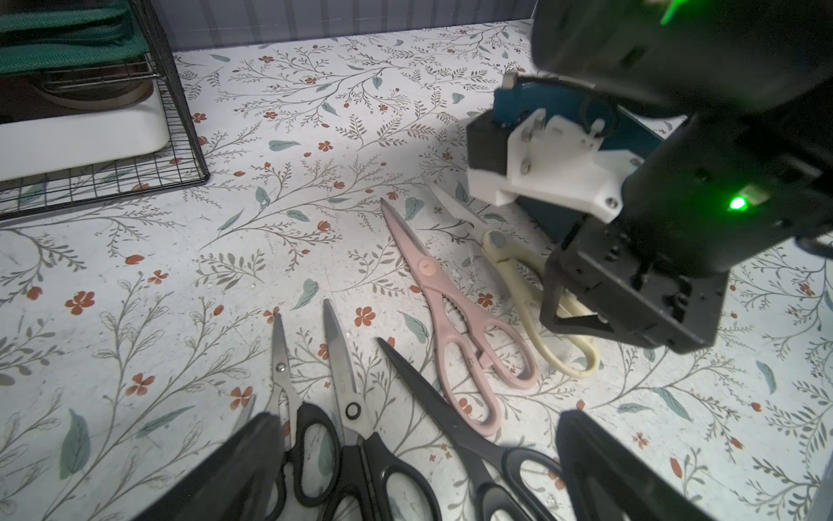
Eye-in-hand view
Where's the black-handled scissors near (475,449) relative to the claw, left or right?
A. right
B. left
A

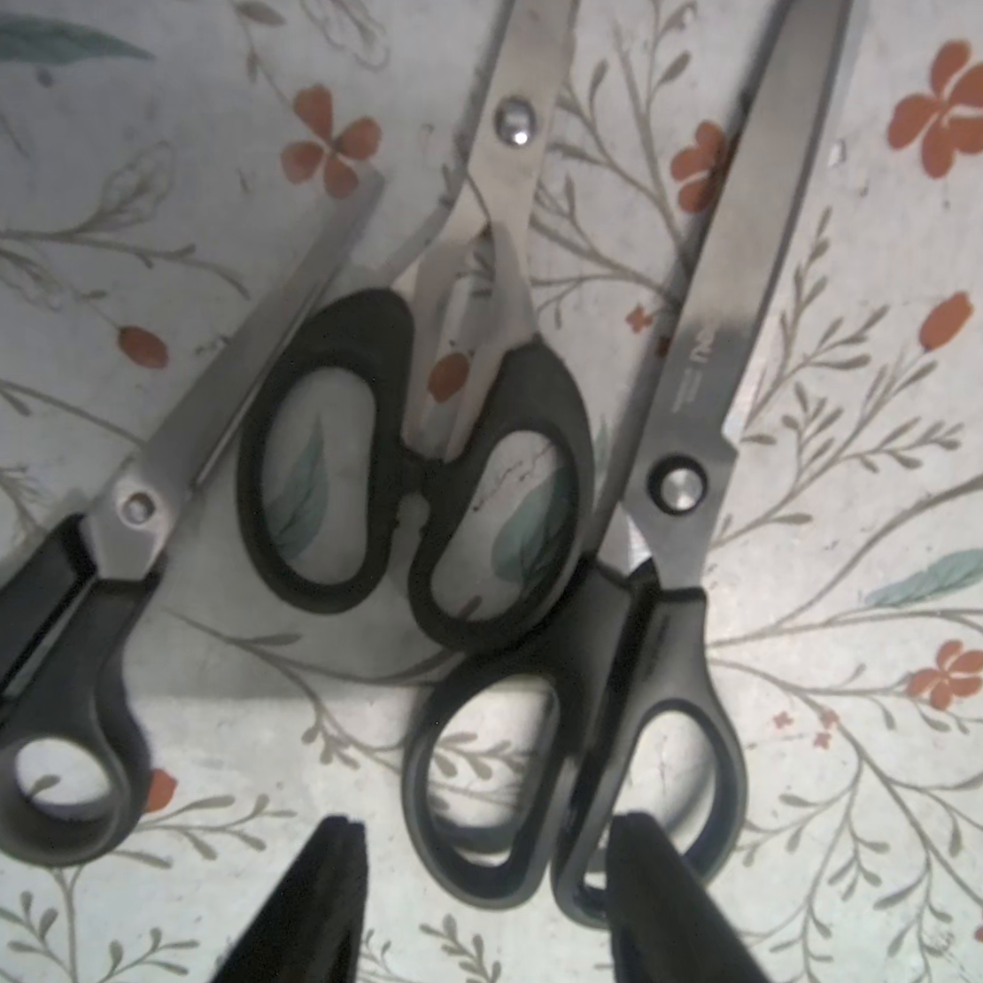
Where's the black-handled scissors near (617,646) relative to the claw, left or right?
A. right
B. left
A

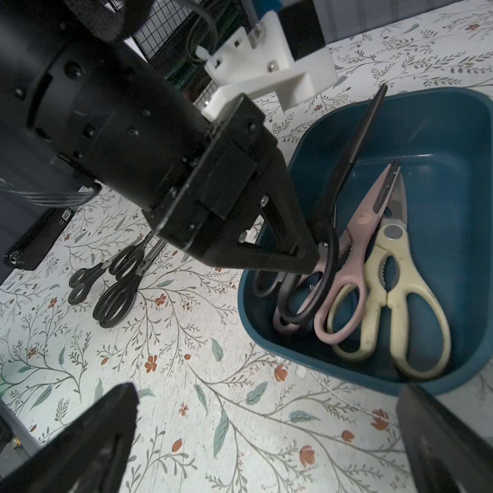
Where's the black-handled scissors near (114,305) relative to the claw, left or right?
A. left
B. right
A

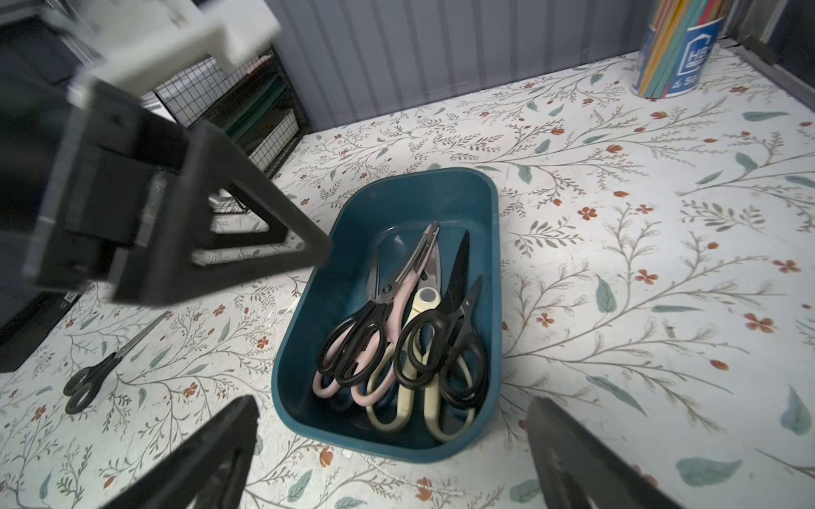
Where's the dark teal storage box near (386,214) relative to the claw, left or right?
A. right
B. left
B

